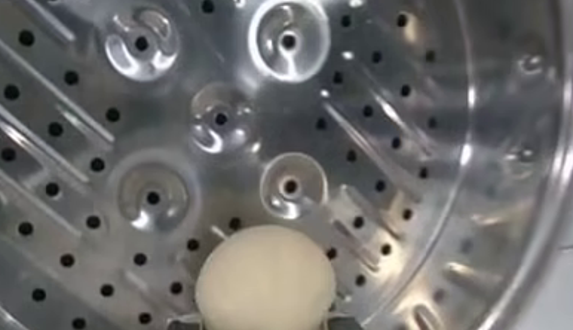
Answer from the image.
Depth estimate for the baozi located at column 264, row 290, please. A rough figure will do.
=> Roughly 0.22 metres.
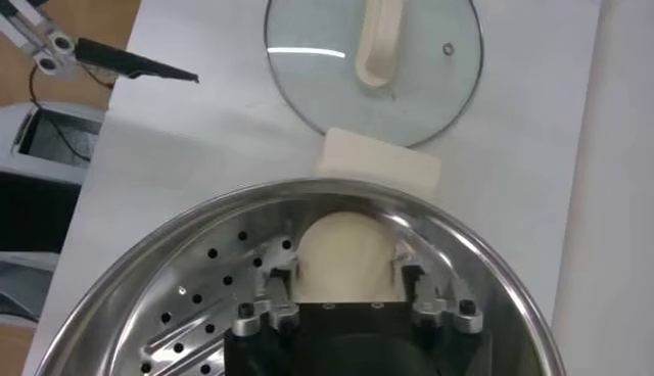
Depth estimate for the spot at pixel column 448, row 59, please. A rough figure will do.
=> Roughly 0.43 metres.
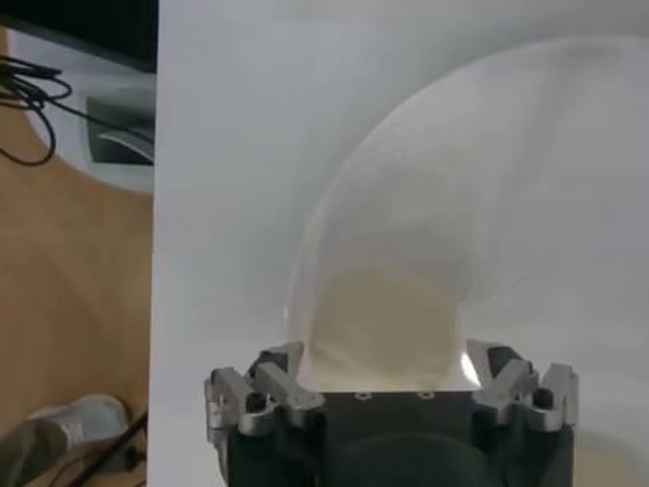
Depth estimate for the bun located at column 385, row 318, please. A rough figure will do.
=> Roughly 0.25 metres.
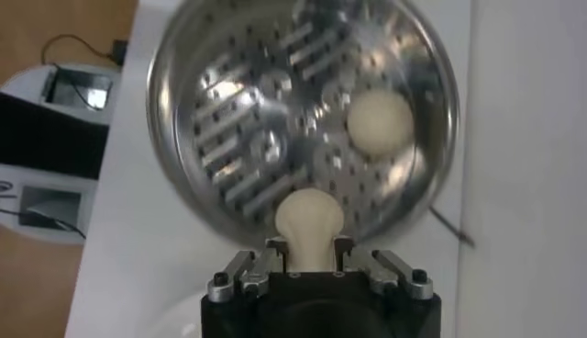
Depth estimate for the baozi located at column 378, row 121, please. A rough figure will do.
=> Roughly 0.33 metres.
